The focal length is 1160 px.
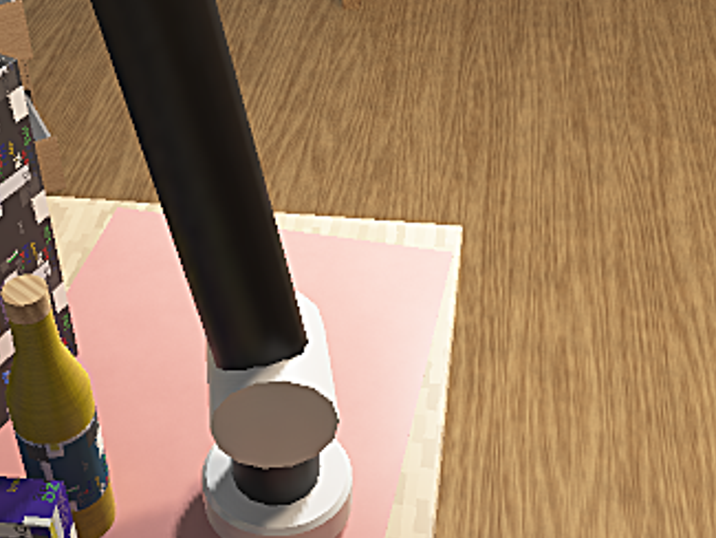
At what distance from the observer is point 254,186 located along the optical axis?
2.224 ft

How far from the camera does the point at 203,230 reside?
26.65 inches

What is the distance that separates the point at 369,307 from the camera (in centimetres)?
105.9

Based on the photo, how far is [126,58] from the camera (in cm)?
60.2

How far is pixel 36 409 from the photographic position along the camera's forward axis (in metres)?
0.763

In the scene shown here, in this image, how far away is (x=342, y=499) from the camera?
856 millimetres

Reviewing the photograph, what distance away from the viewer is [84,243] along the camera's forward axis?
1128mm

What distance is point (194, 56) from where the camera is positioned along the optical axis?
0.605 m

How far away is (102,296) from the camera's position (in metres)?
1.068
